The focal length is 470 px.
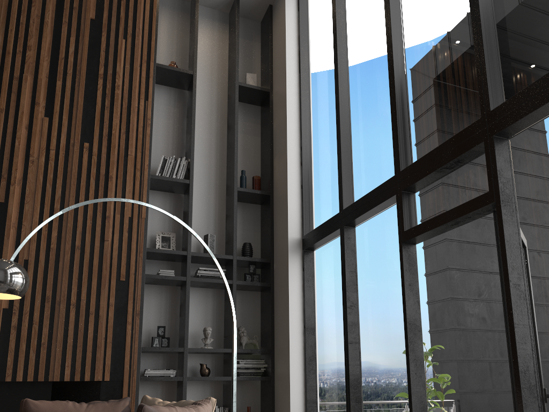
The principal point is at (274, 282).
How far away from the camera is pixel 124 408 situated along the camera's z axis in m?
3.47

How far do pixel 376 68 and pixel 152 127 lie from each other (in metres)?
2.47

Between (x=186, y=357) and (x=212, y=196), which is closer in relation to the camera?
(x=186, y=357)

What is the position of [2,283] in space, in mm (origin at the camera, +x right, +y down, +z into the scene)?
(-1524, 6, 2634)

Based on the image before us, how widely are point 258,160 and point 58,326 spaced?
3.11 m

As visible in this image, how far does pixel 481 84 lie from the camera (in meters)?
2.79

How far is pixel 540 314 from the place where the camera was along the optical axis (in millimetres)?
2437

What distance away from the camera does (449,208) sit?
10.3ft

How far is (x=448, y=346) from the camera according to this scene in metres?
6.41

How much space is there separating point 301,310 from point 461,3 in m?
2.95

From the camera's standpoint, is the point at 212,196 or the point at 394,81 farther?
the point at 212,196

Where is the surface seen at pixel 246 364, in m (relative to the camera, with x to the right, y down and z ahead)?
(-0.30, 0.89, 5.08)

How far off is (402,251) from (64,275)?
9.99 feet

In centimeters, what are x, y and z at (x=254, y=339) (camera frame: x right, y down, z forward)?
(-23, 65, 530)

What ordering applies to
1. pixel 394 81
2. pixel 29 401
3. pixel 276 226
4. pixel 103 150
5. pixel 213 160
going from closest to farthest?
pixel 29 401, pixel 394 81, pixel 103 150, pixel 276 226, pixel 213 160

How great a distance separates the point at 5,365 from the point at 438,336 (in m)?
5.29

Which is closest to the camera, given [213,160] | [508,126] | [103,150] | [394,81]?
[508,126]

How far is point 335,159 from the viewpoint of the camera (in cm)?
471

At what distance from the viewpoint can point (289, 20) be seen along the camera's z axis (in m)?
5.59

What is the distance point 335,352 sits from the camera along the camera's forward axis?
14.5 ft

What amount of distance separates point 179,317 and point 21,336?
1.57 metres

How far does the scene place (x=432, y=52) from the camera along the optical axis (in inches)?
134

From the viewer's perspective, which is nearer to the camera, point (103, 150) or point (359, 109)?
point (359, 109)
